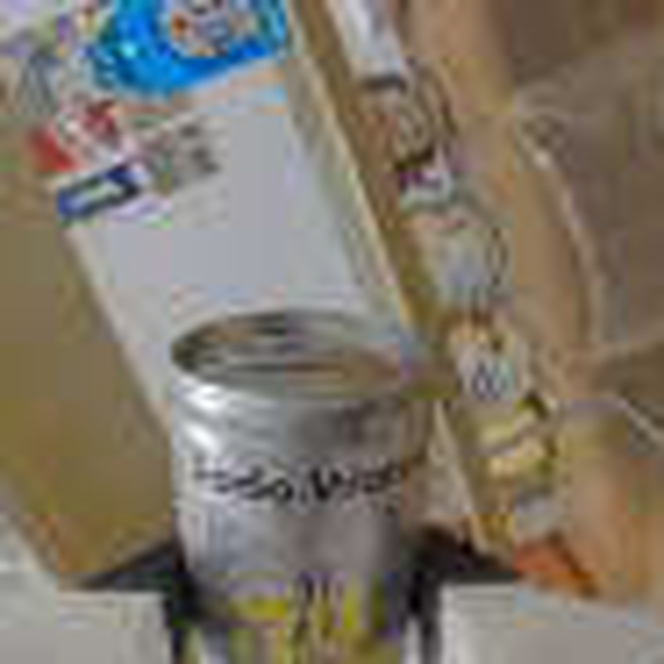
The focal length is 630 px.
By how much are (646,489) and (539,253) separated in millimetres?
393

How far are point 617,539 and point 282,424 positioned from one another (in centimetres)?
58.8

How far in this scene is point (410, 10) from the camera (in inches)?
21.41

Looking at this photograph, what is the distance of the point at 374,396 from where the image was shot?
0.102m

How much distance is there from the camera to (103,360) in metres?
0.357

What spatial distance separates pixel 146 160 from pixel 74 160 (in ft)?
0.803

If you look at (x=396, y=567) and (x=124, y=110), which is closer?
(x=396, y=567)

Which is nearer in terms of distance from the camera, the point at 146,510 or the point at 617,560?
the point at 146,510

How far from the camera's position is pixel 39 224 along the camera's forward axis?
0.323 m

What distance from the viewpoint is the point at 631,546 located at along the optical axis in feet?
1.720

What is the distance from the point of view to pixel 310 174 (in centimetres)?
198.3

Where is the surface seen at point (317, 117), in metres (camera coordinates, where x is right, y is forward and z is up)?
(-0.005, 0.219, 0.078)

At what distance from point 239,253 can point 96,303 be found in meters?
1.691

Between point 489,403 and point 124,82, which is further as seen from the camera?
point 489,403

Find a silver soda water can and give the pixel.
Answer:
(303, 531)

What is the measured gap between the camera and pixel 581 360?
131mm

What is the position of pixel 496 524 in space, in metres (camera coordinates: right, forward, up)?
(0.067, 0.240, -0.080)

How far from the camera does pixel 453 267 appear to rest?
0.611 meters
